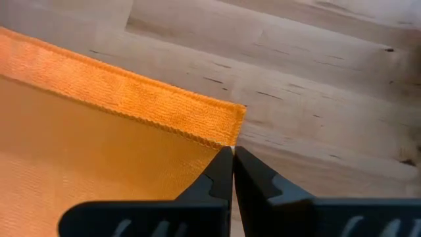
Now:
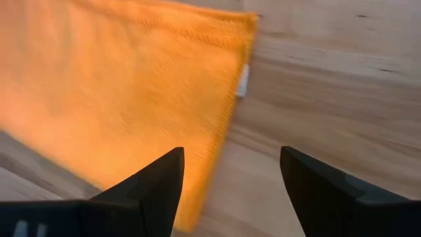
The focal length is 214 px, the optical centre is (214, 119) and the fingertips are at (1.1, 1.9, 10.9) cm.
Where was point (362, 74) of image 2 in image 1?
[318, 158]
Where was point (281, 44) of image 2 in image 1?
[261, 131]
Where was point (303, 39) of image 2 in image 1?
[278, 128]
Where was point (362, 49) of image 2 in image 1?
[317, 139]
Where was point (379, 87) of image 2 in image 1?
[329, 168]
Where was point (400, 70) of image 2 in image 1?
[341, 156]
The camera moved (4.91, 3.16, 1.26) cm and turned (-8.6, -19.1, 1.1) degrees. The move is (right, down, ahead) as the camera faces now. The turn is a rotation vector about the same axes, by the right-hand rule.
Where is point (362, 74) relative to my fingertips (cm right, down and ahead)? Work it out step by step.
Same point in image 1: (318, 158)
Lens distortion: small
Corrected for the turn = (318, 158) rotated by (8.6, 19.1, -1.1) degrees = (426, 128)
Shift in x = 426 − 362 = 64 px
Pixels from centre = 426 − 214 = 212 px
Depth = (focal length × move right − pixels from centre × move ahead) / shift = (214 × 4.91 − 212 × 1.26) / 64 = (1050.74 − 267.12) / 64 = 783.62 / 64 = 12.2 cm
Right of the camera = (x − centre x) × depth / focal length = (362 − 214) × 12.2 / 214 = 8.4 cm
Down from the camera = (y − centre y) × depth / focal length = (74 − 119) × 12.2 / 214 = -2.6 cm
From the fingertips = (right, down, depth) − fingertips = (8.4, -2.6, 12.2) − (1.1, 1.9, 10.9) = (7.3, -4.5, 1.3) cm
Between the fingers? no
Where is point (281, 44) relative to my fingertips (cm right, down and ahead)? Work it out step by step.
Same point in image 1: (261, 131)
Lens distortion: small
Corrected for the turn = (261, 131) rotated by (8.6, 19.1, -1.1) degrees = (345, 96)
Shift in x = 345 − 281 = 64 px
Pixels from centre = 345 − 214 = 131 px
Depth = (focal length × move right − pixels from centre × move ahead) / shift = (214 × 4.91 − 131 × 1.26) / 64 = (1050.74 − 165.06) / 64 = 885.68 / 64 = 13.8 cm
Right of the camera = (x − centre x) × depth / focal length = (281 − 214) × 13.8 / 214 = 4.3 cm
Down from the camera = (y − centre y) × depth / focal length = (44 − 119) × 13.8 / 214 = -4.8 cm
From the fingertips = (right, down, depth) − fingertips = (4.3, -4.8, 13.8) − (1.1, 1.9, 10.9) = (3.2, -6.7, 2.9) cm
Between the fingers? no
